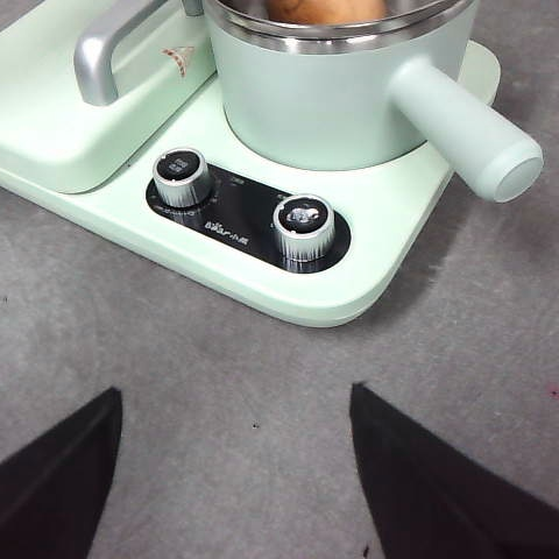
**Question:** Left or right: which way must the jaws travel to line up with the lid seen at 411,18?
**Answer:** right

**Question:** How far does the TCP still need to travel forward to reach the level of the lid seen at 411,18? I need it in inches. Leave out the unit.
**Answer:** 6.7

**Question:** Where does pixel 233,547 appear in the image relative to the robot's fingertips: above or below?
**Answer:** below

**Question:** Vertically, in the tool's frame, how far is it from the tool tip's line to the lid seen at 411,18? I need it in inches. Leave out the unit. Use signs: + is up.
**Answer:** 3.8

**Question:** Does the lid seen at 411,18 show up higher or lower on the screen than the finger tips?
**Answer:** higher

